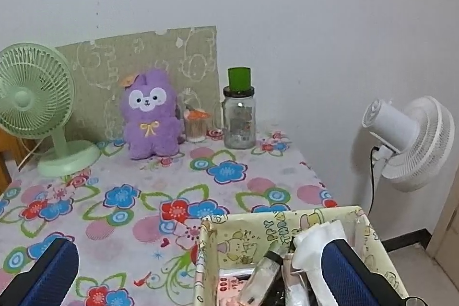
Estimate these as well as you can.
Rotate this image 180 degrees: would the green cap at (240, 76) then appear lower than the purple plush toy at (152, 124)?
Yes.

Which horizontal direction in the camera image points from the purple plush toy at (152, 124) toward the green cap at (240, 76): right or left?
Right.

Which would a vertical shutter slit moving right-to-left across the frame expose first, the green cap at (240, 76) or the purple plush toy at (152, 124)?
The green cap.

